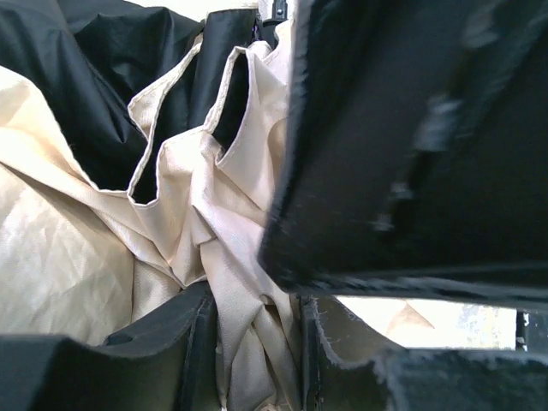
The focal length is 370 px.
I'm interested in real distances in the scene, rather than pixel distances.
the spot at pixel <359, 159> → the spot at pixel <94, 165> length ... 113 millimeters
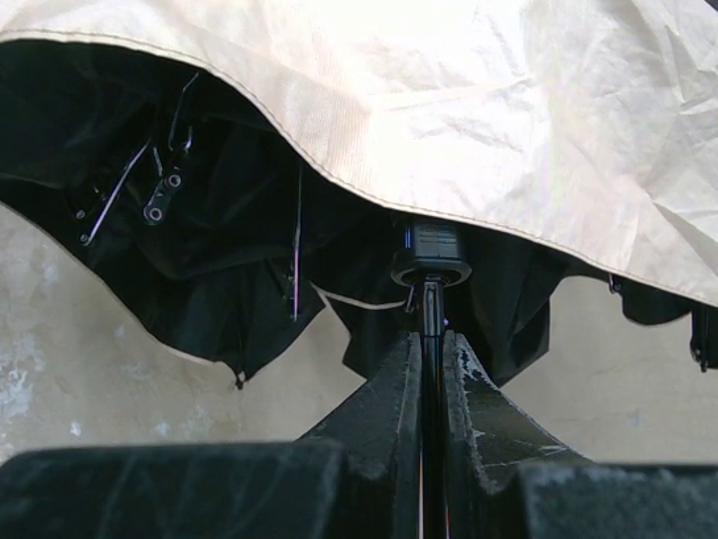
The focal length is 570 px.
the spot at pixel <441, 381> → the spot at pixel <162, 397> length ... 364 millimeters
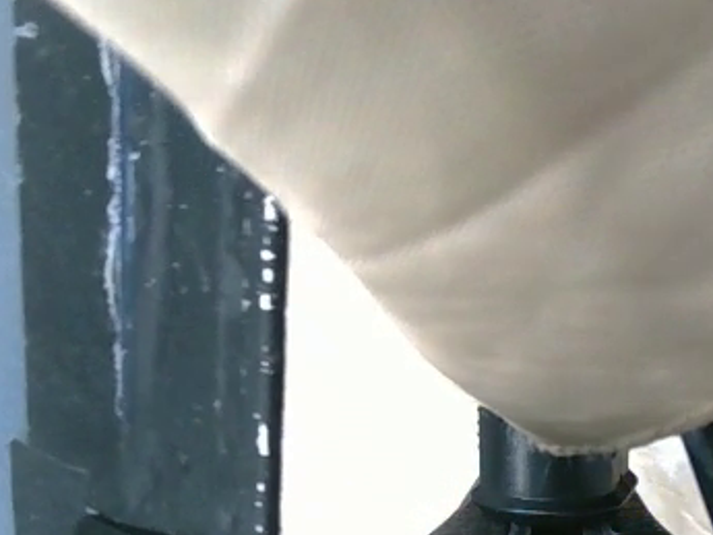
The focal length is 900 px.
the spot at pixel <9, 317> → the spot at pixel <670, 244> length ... 318 millimeters
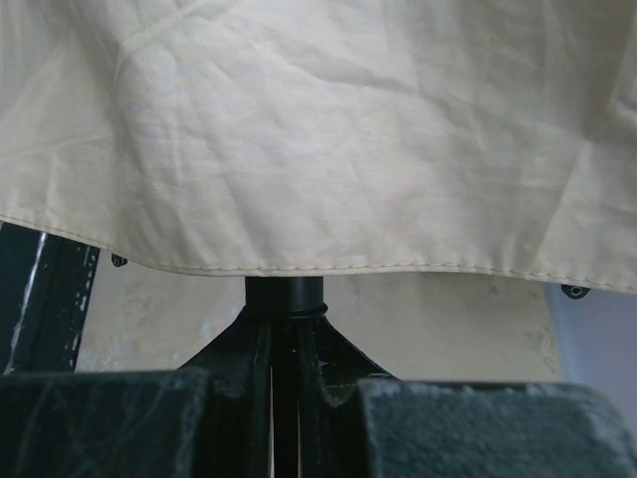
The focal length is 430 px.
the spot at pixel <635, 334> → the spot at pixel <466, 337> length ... 231 millimeters
